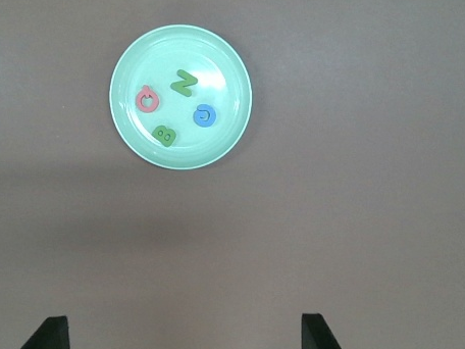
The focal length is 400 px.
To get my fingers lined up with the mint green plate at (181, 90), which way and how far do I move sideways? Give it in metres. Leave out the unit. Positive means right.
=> -0.029
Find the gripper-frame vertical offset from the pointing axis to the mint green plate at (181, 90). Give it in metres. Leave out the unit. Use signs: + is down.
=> -0.138
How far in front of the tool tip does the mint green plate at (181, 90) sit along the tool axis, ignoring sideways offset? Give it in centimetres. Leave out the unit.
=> 42.3
